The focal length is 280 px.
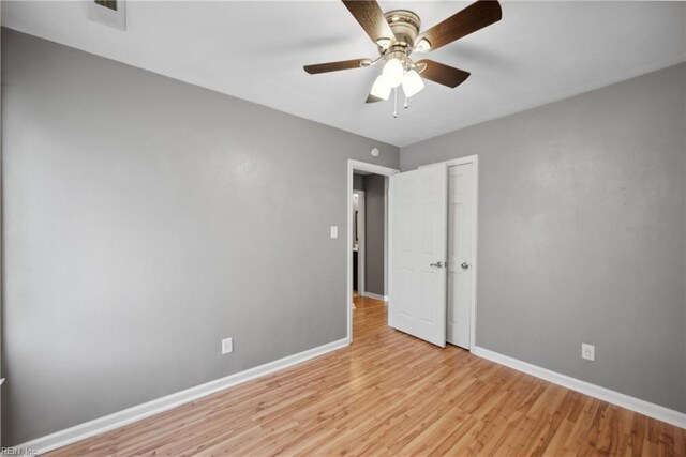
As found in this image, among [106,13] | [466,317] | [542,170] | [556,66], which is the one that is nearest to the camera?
[106,13]

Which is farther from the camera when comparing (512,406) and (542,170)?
(542,170)

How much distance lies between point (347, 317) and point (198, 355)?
62.0 inches

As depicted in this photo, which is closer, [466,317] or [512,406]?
[512,406]

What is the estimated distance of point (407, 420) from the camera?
6.53ft

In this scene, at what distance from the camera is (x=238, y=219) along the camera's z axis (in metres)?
2.47

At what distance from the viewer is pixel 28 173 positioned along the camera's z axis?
5.47ft

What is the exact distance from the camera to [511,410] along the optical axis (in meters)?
2.11

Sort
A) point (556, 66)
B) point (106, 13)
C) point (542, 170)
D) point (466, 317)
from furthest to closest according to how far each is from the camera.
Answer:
point (466, 317) → point (542, 170) → point (556, 66) → point (106, 13)

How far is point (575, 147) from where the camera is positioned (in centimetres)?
239

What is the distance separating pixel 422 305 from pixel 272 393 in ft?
6.31

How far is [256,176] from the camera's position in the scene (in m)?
2.58

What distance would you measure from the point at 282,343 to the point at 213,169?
1716 millimetres

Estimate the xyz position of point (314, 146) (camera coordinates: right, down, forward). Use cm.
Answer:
(-30, -88, 298)

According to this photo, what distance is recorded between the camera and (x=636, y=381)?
6.89 feet

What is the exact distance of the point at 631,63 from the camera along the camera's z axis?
1.96 m

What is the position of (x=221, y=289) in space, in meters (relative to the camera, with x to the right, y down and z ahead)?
(-1.03, 0.52, 2.37)

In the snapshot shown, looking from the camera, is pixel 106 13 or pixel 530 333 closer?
pixel 106 13

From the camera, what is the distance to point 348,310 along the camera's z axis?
3268 millimetres

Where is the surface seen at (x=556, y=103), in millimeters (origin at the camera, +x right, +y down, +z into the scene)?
(1891, -1109, 2488)

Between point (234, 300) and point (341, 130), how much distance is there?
2.12 metres

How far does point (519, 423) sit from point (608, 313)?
114cm

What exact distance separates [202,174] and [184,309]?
1.08 m
